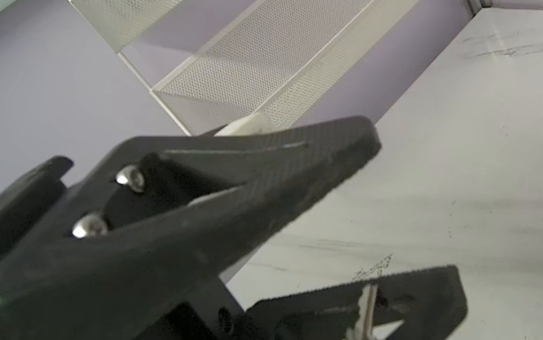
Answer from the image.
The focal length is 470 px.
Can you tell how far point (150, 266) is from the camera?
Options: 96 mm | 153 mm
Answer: 96 mm
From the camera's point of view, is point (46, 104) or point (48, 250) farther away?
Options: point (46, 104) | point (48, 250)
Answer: point (46, 104)
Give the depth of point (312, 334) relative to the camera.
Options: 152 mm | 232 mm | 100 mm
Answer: 152 mm
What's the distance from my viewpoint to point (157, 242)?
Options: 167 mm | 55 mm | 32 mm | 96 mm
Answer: 96 mm
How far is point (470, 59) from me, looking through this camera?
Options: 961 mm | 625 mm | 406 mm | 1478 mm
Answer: 625 mm
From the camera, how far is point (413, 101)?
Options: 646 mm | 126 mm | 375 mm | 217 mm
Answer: 646 mm
